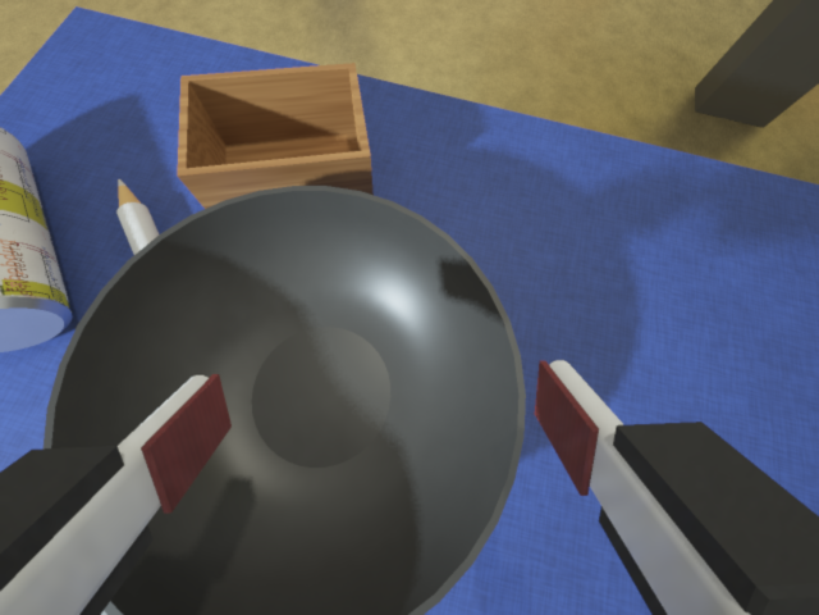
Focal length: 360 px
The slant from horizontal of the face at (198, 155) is 90°.
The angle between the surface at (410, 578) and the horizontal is 67°.
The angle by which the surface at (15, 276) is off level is 56°.
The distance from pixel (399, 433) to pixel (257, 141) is 22.4 centimetres.
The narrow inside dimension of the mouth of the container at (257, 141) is 6.2 centimetres.
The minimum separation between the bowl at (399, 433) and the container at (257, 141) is 2.2 centimetres.
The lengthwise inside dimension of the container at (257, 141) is 9.3 centimetres.
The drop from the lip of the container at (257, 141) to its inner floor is 5.0 centimetres.
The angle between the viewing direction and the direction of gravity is 19°.
